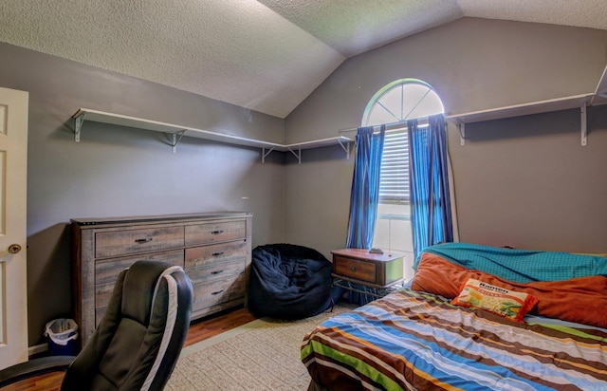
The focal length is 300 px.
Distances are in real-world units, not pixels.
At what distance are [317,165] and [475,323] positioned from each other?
2608 millimetres

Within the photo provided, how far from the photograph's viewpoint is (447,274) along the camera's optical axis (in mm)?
2219

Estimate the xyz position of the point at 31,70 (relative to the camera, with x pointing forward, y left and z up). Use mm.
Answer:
(2328, 2133, 979)

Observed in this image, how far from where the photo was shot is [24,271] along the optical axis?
211 cm

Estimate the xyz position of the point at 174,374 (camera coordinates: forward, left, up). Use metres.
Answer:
(2.07, 0.90, -1.25)

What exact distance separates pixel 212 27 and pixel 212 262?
2.19 m

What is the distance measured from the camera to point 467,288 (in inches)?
80.2

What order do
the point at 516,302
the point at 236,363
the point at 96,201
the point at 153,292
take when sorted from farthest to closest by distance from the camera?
the point at 96,201
the point at 236,363
the point at 516,302
the point at 153,292

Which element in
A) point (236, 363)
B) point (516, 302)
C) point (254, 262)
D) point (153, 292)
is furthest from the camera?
point (254, 262)

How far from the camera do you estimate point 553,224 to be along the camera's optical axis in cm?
230

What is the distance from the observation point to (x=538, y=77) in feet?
7.72

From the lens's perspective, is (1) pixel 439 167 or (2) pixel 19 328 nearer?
(2) pixel 19 328

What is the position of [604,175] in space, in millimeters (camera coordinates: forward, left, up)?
(2115, -2148, 145)

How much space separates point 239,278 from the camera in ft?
10.5

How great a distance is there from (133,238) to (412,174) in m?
2.62

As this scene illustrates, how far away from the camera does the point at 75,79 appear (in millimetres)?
2520

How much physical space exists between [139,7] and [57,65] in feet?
2.85

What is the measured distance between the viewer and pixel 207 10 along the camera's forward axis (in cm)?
247

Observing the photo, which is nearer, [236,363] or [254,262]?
[236,363]

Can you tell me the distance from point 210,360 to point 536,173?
9.64ft

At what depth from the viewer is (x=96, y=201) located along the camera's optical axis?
104 inches

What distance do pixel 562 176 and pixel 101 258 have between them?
361 cm
